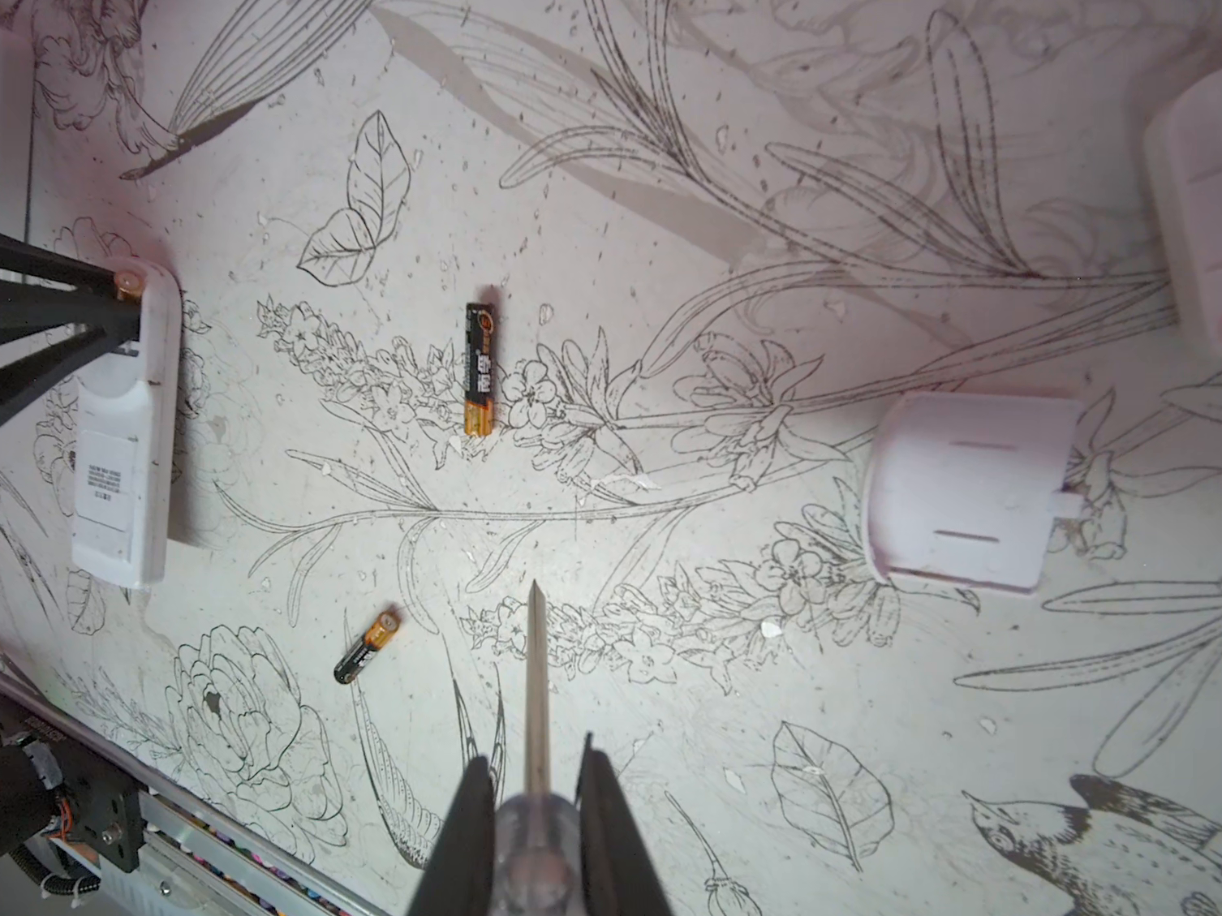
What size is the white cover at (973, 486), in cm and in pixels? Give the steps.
True span ≈ 4.9 cm
Edge pixels: (966, 586), (981, 393)
Span in pixels = √((981 - 966)² + (586 - 393)²) = 194 px
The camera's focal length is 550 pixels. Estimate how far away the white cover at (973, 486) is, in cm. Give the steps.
Depth = focal length · true span / span in pixels = 550 · 4.9 / 194 = 13.9 cm
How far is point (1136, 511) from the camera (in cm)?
13.3
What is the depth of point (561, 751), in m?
0.219
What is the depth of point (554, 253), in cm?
18.1
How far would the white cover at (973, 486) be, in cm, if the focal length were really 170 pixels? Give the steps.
Depth = focal length · true span / span in pixels = 170 · 4.9 / 194 = 4.3 cm
